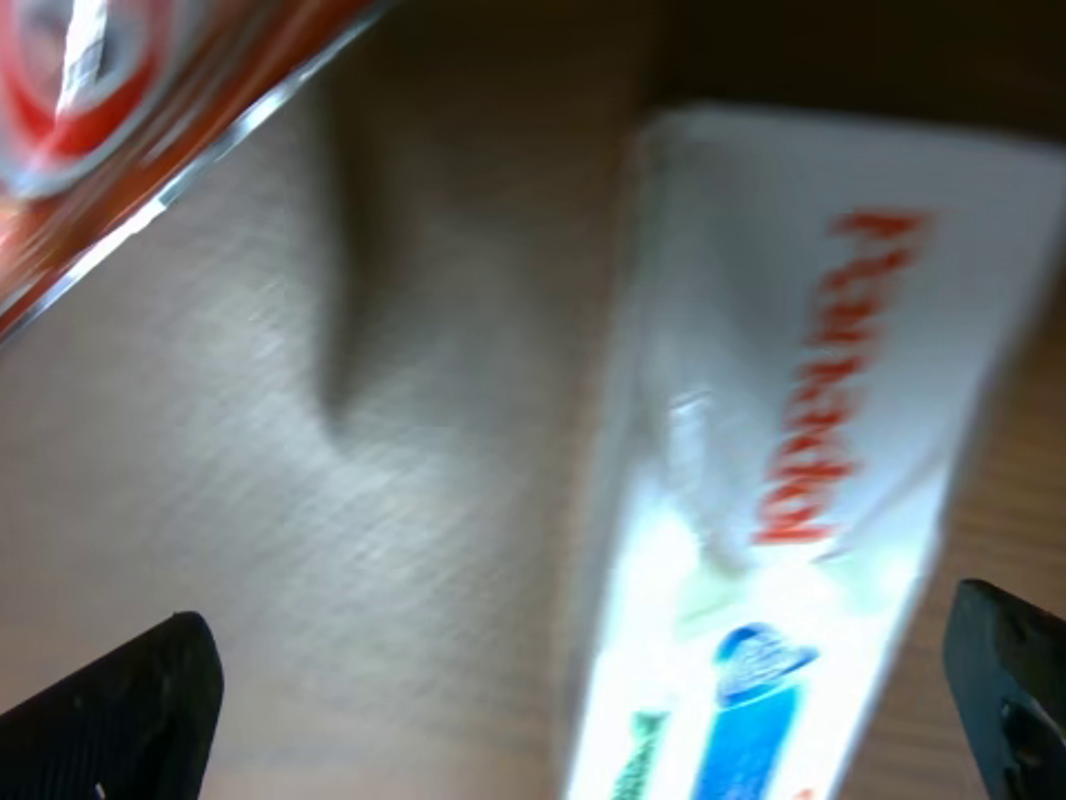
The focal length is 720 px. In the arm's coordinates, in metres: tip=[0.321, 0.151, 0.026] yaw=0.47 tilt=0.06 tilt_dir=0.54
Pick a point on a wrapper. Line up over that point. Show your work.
Wrapper: at (47, 107)
Going straight down, the gripper lands at: (549, 505)
Gap right in the image ≈ -0.052 m
Gap up in the image ≈ 0.067 m
Image right, in the arm's axes = (cos(yaw), sin(yaw)) = (cos(0.47), sin(0.47)) = (0.892, 0.453)
Image up, in the arm's axes = (-sin(yaw), cos(yaw)) = (-0.453, 0.892)
Move = gap right × image right + gap up × image up = -0.052 × (0.892, 0.453) + 0.067 × (-0.453, 0.892) = (-0.077, 0.036) m
Goal = tip + move = (0.321, 0.151) + (-0.077, 0.036) = (0.244, 0.187) m
Distance to move = √((-0.077)² + 0.036²) = 0.085 m
Already lined up (within 0.02 m)? 0.085 ≥ 0.02, so no
